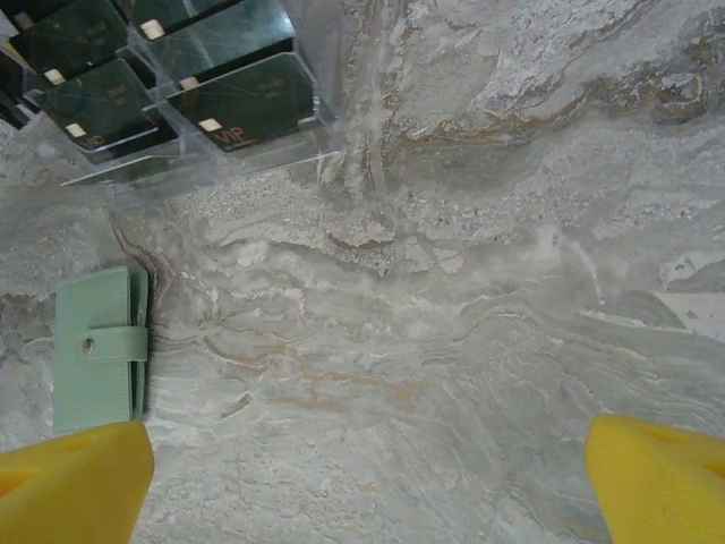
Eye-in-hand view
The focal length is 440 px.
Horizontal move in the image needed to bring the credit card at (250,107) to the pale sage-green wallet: left.
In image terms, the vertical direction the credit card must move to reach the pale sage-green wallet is down.
